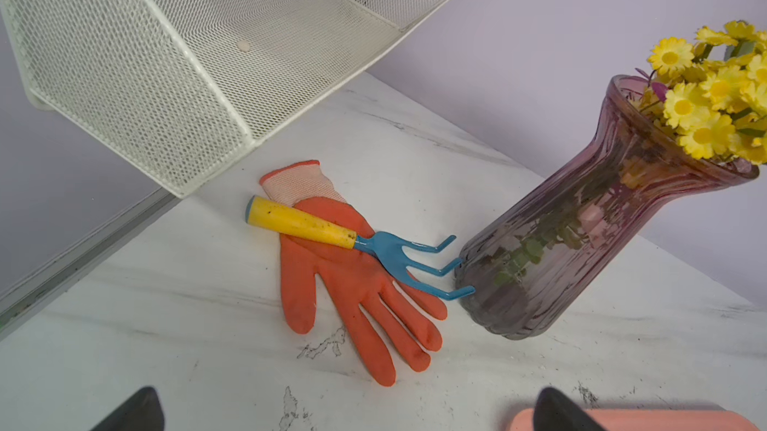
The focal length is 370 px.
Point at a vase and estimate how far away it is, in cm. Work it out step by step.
Location: (539, 253)
Endpoints: (501, 334), (674, 139)
Span in pixels = √((674 − 501)² + (334 − 139)²) = 261 px
Actual span ≈ 20.0 cm
Depth = focal length × actual span ÷ span in pixels = 370 × 20.0 ÷ 261 = 28.4 cm
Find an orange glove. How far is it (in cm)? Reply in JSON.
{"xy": [353, 274], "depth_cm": 32.2}
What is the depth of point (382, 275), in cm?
32.9
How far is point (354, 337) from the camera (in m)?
0.29
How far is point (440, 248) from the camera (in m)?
0.39
